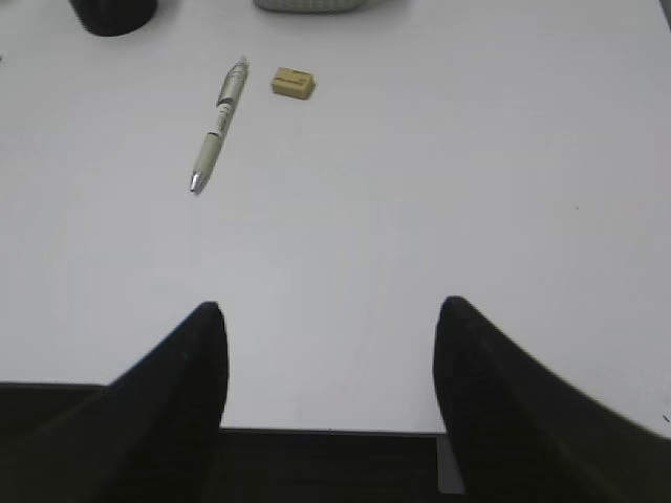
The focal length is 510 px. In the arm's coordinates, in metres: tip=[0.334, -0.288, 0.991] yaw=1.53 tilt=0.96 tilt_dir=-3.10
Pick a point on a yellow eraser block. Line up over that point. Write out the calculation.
Yellow eraser block: pixel (289, 83)
Where the gripper would land: (369, 464)
Gap right in the image: about -0.051 m
Gap up in the image: about 0.289 m
Image right, in the arm's axes = (cos(yaw), sin(yaw)) = (cos(1.53), sin(1.53)) = (0.041, 0.999)
Image up, in the arm's axes = (-sin(yaw), cos(yaw)) = (-0.999, 0.041)
Move = gap right * image right + gap up * image up = -0.051 * (0.041, 0.999) + 0.289 * (-0.999, 0.041) = (-0.291, -0.039) m
Goal = tip + move = (0.334, -0.288) + (-0.291, -0.039) = (0.043, -0.327) m
Length of the move = sqrt((-0.291)^2 + (-0.039)^2) = 0.294 m
Lined up before the move (within 0.02 m)? 0.294 >= 0.02, so no
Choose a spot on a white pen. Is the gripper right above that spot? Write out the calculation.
White pen: pixel (232, 89)
Where the gripper would land: (369, 464)
Gap right in the image: about -0.101 m
Gap up in the image: about 0.289 m
Image right, in the arm's axes = (cos(yaw), sin(yaw)) = (cos(1.53), sin(1.53)) = (0.041, 0.999)
Image up, in the arm's axes = (-sin(yaw), cos(yaw)) = (-0.999, 0.041)
Move = gap right * image right + gap up * image up = -0.101 * (0.041, 0.999) + 0.289 * (-0.999, 0.041) = (-0.293, -0.089) m
Goal = tip + move = (0.334, -0.288) + (-0.293, -0.089) = (0.041, -0.377) m
Length of the move = sqrt((-0.293)^2 + (-0.089)^2) = 0.306 m
Lined up (within 0.02 m)? 0.306 >= 0.02, so no
